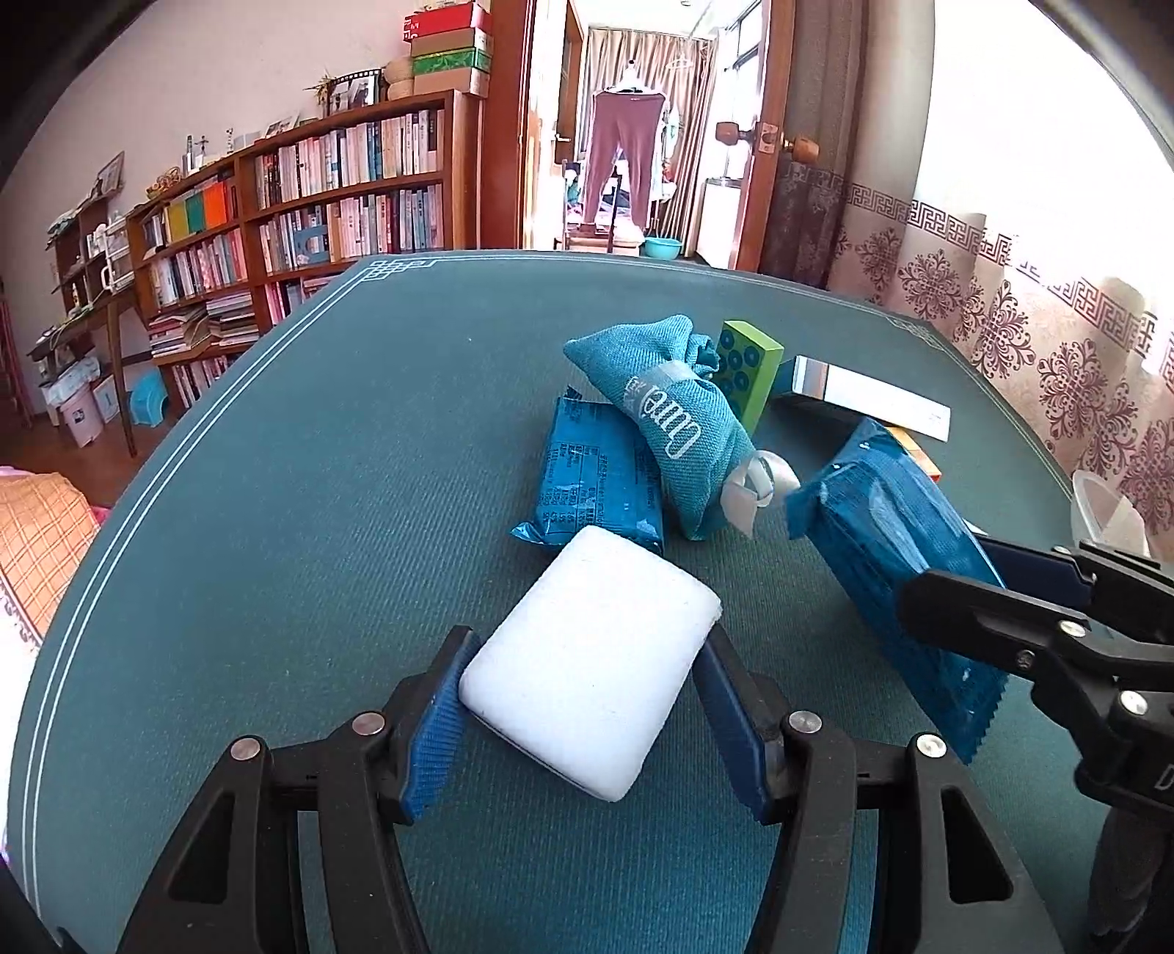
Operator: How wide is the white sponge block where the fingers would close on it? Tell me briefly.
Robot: 1.7 inches, roughly.
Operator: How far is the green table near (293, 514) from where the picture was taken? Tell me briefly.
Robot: Roughly 6.8 inches from the viewpoint.
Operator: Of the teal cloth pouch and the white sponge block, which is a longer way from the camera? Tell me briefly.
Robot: It would be the teal cloth pouch.
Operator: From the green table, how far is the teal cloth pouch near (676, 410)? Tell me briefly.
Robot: Around 6.7 inches, point to point.
